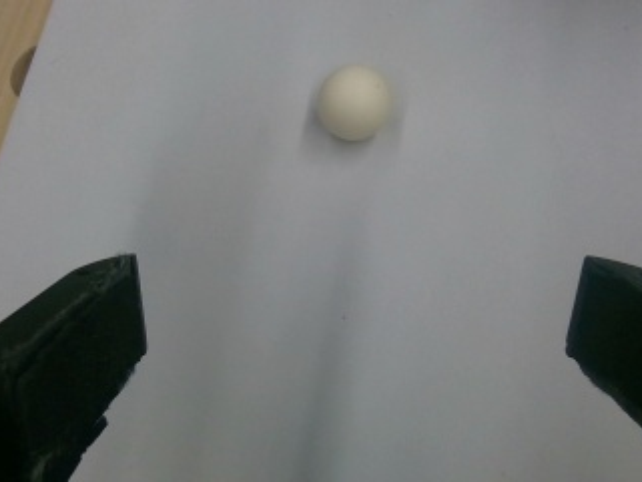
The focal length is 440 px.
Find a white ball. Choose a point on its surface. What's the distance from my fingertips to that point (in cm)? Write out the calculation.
Where the fingertips would meet: at (354, 270), depth: about 11.4 cm
White ball: at (354, 105), depth: about 22.5 cm
Forward = object depth - fingertip depth = 22.5 - 11.4 = 11.1 cm
Right of the fingertips: about 0.9 cm
Down from the fingertips: about -7.8 cm
Distance = sqrt(forward^2 + right^2 + down^2) = sqrt(11.1^2 + 0.9^2 + (-7.8)^2) = 13.6 cm
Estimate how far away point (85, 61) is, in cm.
30.8
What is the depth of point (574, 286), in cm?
22.2
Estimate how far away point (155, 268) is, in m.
0.261
